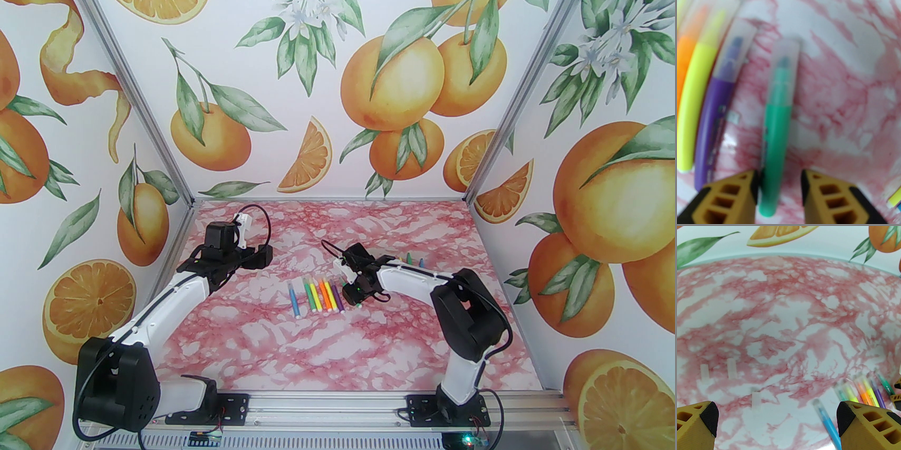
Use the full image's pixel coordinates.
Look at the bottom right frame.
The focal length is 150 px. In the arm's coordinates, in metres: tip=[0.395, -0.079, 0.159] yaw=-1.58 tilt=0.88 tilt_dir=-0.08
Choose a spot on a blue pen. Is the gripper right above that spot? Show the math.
Blue pen: at (828, 423)
Where the gripper would land: (762, 402)
Offset right in the image ≈ 0.117 m
Offset up in the image ≈ -0.048 m
Image right, in the arm's axes = (cos(yaw), sin(yaw)) = (cos(-1.58), sin(-1.58)) = (-0.009, -1.000)
Image up, in the arm's axes = (-sin(yaw), cos(yaw)) = (1.000, -0.009)
Move = offset right × image right + offset up × image up = 0.117 × (-0.009, -1.000) + (-0.048) × (1.000, -0.009) = (-0.049, -0.117) m
New position = tip + move = (0.395, -0.079) + (-0.049, -0.117) = (0.346, -0.196) m
Distance to move = √((-0.049)² + (-0.117)²) = 0.127 m
Lined up (within 0.02 m)? 0.127 ≥ 0.02, so no
